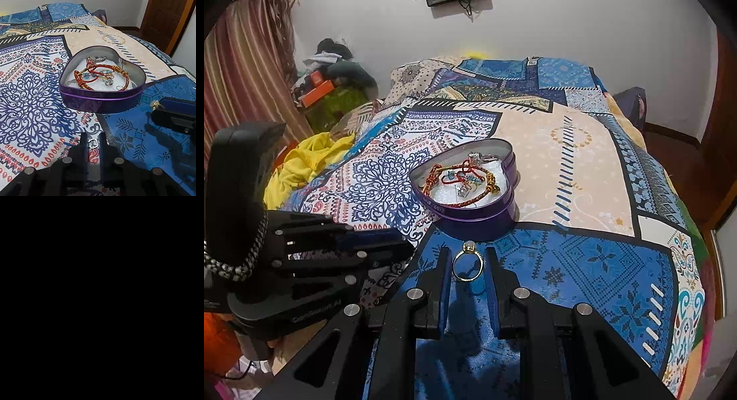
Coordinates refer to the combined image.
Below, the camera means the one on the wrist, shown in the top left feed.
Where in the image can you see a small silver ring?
(93, 143)

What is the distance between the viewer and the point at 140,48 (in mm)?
245

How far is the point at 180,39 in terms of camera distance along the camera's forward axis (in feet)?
2.83

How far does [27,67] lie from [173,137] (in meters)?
0.24

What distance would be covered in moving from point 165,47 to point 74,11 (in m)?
1.53

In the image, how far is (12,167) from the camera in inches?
2.68

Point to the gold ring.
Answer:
(155, 103)

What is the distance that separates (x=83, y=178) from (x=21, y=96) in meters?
0.13

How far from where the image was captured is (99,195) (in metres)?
0.08

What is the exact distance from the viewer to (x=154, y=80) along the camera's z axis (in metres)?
0.18

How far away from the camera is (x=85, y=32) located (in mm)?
277

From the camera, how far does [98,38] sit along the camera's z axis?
256 millimetres

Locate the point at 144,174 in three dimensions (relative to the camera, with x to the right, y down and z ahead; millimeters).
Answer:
(29, 47, 63)

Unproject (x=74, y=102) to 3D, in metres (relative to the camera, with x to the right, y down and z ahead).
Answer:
(-0.026, 0.005, 0.135)

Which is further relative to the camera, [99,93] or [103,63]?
[103,63]

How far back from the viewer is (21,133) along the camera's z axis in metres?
0.10

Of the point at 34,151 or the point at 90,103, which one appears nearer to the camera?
the point at 34,151

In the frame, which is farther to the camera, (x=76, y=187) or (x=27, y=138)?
(x=27, y=138)

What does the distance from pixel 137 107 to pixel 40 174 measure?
0.13 m
